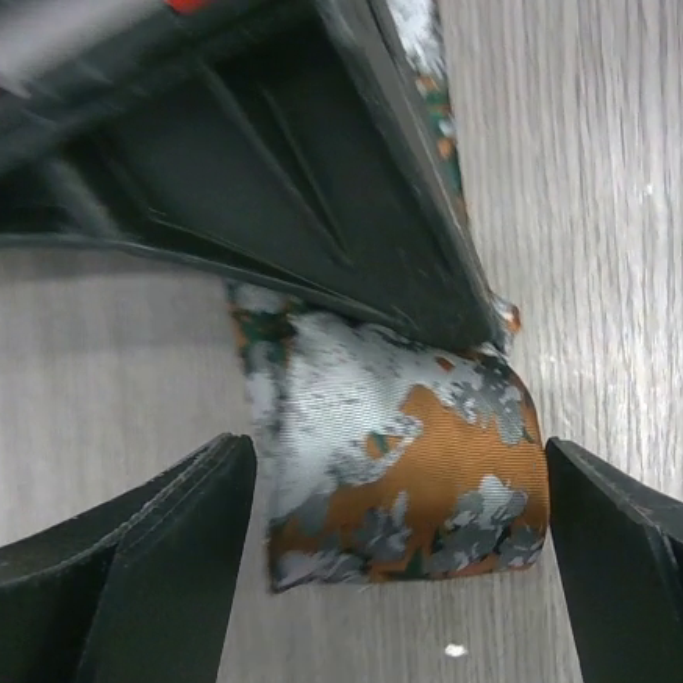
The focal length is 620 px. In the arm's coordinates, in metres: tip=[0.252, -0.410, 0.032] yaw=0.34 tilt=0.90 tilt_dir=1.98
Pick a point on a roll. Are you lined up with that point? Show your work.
Roll: pixel (394, 469)
Spot straight below the gripper: (398, 453)
Offset right in the picture ~ 0.002 m
Offset up in the picture ~ -0.001 m
Picture right, in the arm's axes = (cos(yaw), sin(yaw)) = (cos(0.34), sin(0.34)) = (0.943, 0.333)
Picture up, in the arm's axes = (-sin(yaw), cos(yaw)) = (-0.333, 0.943)
Move = offset right * picture right + offset up * picture up = 0.002 * (0.943, 0.333) + (-0.001) * (-0.333, 0.943) = (0.002, 0.000) m
New position = tip + move = (0.252, -0.410) + (0.002, 0.000) = (0.254, -0.410) m
Length of the move = sqrt(0.002**2 + 0.000**2) = 0.002 m
Lined up (within 0.02 m)? 0.002 < 0.02, so yes
